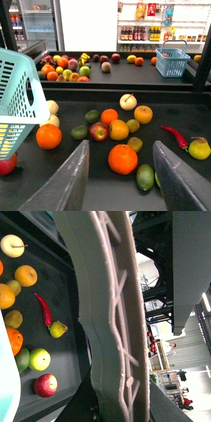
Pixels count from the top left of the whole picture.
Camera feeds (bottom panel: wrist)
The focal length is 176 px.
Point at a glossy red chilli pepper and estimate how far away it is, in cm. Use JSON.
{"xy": [45, 310], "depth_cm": 75.7}
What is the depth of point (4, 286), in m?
0.539
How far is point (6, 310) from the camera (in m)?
0.601
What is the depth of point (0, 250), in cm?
63.7
